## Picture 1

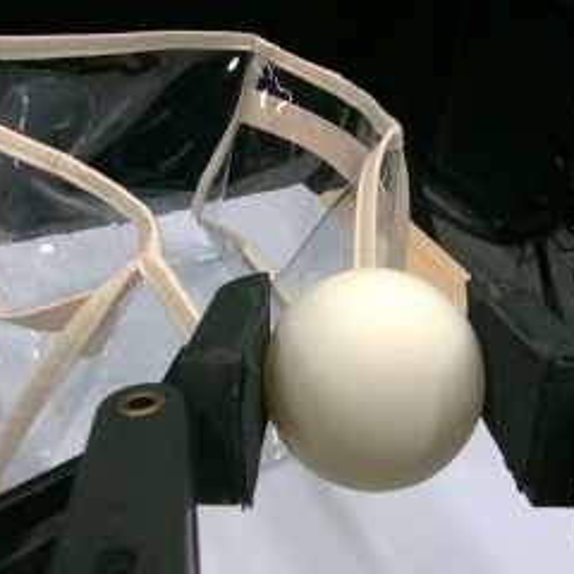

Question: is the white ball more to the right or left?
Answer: right

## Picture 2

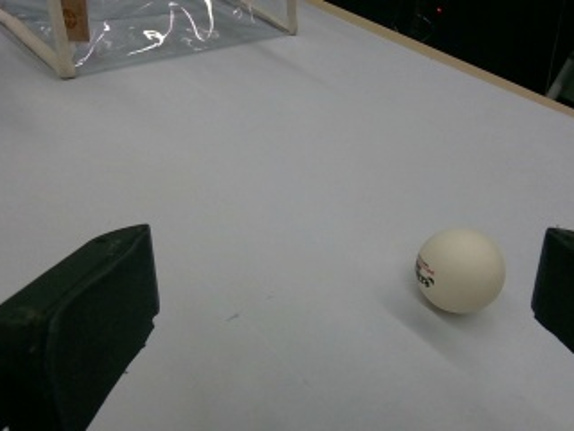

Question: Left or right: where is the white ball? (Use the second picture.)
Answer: right

